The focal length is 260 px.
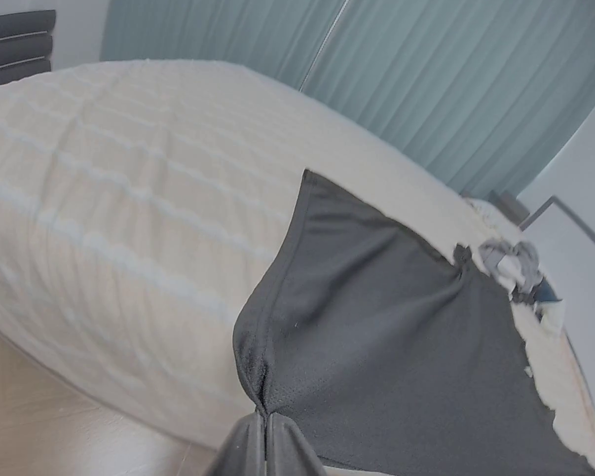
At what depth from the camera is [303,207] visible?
34.4 cm

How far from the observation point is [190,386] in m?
0.181

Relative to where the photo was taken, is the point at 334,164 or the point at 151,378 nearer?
the point at 151,378

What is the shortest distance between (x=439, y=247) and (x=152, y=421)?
0.637 meters

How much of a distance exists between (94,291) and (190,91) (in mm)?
558

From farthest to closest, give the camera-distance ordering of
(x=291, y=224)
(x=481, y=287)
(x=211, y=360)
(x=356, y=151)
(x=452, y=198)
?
(x=452, y=198)
(x=356, y=151)
(x=481, y=287)
(x=291, y=224)
(x=211, y=360)

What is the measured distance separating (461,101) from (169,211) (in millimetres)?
1862

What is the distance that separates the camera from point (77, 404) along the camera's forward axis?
0.318 metres

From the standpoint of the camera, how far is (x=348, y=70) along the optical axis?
1463 millimetres

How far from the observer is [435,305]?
1.077 feet

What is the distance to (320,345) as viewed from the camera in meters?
0.194

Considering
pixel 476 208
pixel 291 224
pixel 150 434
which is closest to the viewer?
pixel 291 224

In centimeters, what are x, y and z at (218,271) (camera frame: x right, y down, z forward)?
(-6.6, 2.7, 20.8)

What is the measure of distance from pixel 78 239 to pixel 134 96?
1.209ft

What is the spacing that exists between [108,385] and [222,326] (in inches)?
7.77

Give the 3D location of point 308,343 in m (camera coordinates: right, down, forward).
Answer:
(0.010, 0.082, 0.190)

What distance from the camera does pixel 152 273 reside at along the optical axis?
0.584ft

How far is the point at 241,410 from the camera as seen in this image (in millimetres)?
186

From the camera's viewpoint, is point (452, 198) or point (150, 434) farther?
point (452, 198)

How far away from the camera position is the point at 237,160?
14.56 inches

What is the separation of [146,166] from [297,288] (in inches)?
8.45

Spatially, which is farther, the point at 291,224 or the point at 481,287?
the point at 481,287

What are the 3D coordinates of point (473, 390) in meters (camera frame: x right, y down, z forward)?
(0.221, 0.171, 0.244)
